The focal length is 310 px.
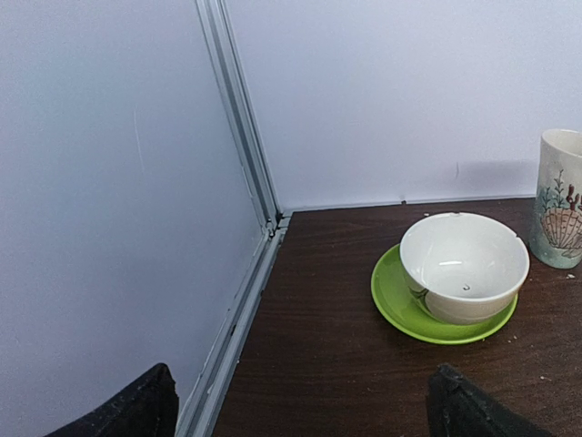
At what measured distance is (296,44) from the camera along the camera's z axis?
1.247 ft

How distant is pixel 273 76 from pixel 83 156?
1.011 feet

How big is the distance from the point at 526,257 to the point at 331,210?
0.30m

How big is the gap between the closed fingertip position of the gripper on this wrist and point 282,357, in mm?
188

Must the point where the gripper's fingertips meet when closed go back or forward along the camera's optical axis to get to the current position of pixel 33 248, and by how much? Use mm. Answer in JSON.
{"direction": "forward", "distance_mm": 50}

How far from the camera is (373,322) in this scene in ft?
0.91

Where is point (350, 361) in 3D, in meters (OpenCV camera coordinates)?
(0.045, 0.117, 0.248)

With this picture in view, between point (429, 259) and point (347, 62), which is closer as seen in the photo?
point (429, 259)

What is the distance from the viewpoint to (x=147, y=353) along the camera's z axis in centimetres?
23.6

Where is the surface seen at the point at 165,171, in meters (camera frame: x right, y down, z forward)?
(-0.135, -0.057, 0.288)

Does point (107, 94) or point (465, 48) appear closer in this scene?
point (107, 94)

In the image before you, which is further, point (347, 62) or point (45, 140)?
point (347, 62)

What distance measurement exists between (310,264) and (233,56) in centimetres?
31.4

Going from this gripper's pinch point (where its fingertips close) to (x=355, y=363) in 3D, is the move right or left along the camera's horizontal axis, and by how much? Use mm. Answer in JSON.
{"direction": "right", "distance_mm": 48}

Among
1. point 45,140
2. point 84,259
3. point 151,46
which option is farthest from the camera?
point 151,46

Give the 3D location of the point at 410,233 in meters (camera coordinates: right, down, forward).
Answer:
(0.104, 0.006, 0.272)

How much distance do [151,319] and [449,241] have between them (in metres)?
0.30

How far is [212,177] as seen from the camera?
0.38 meters

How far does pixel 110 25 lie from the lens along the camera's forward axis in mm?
196

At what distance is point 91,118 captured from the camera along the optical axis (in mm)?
192

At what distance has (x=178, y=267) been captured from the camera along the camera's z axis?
29.9cm

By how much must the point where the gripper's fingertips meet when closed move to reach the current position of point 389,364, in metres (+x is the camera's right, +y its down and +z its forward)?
(0.077, 0.064, 0.144)

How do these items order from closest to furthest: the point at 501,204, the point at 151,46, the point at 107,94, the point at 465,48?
the point at 107,94
the point at 151,46
the point at 465,48
the point at 501,204

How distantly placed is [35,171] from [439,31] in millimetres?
468

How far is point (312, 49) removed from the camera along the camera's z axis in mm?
381

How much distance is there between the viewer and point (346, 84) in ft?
1.31

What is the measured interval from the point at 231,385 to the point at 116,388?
10.3 cm
